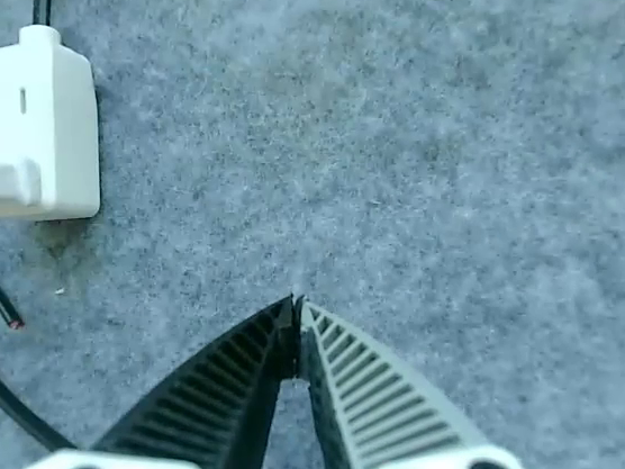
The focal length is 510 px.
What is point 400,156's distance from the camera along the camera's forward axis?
12.8 centimetres

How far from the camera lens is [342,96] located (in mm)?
132

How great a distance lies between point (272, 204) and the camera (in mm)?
137

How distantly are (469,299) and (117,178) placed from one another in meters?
0.10

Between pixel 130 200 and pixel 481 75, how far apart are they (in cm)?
10.1

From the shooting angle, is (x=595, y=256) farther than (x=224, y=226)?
No

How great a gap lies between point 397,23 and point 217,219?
69 millimetres

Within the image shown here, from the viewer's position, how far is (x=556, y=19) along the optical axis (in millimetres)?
119

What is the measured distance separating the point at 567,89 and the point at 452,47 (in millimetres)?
28

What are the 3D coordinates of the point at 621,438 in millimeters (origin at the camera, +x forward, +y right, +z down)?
(116, 71, 47)

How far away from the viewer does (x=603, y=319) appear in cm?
11.7

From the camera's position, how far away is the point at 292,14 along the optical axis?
0.442ft

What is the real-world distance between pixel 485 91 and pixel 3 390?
0.16 metres

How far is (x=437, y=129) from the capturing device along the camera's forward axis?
0.13m

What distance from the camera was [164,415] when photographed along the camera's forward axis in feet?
0.30

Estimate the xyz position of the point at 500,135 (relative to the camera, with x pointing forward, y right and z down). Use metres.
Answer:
(0.122, 0.045, -0.024)

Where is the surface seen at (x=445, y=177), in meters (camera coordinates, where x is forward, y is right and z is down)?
(0.126, 0.033, -0.014)

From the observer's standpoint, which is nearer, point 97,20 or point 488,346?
point 488,346

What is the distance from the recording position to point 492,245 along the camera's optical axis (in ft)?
0.40

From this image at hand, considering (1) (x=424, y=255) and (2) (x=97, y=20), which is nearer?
(1) (x=424, y=255)

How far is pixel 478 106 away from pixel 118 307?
0.11m
